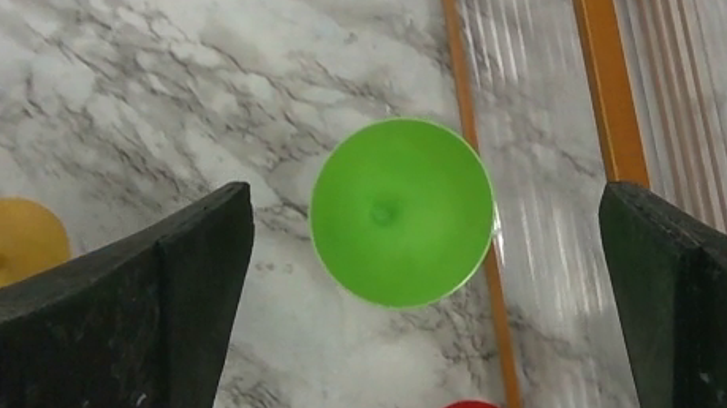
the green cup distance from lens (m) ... 0.359
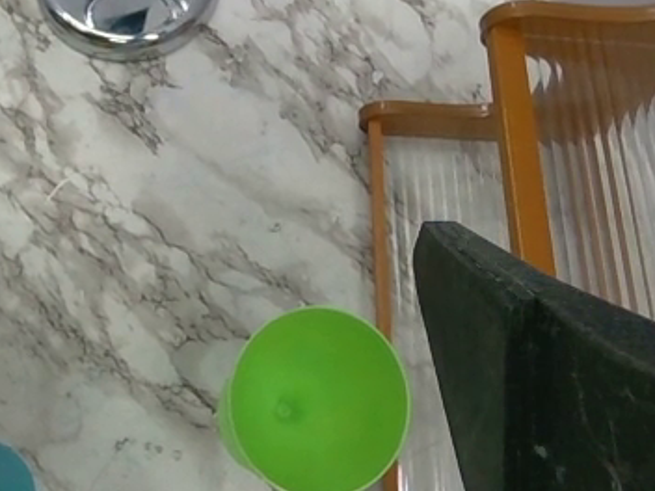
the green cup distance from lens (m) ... 0.362
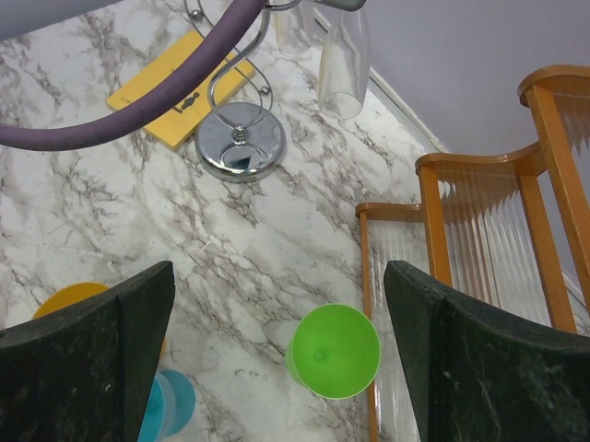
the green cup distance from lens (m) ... 0.398
